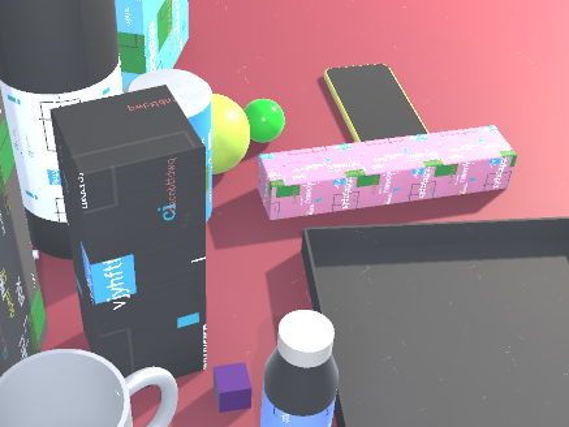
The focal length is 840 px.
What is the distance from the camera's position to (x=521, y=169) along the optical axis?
77.2 centimetres

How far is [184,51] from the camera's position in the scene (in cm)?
89.6

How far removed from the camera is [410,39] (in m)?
0.936

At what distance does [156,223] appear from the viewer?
474 millimetres

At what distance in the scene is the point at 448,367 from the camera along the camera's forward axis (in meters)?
0.594

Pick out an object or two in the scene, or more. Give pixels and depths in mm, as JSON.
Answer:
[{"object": "block", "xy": [232, 387], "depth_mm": 546}, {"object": "ball", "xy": [264, 120], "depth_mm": 754}, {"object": "box", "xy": [137, 228], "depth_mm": 470}, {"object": "bottle", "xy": [298, 399], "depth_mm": 464}]

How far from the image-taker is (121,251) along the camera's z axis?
1.562ft

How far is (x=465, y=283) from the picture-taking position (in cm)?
65.7

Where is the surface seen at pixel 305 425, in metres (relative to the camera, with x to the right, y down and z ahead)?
(0.012, 0.120, 0.479)

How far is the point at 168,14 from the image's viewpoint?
820mm
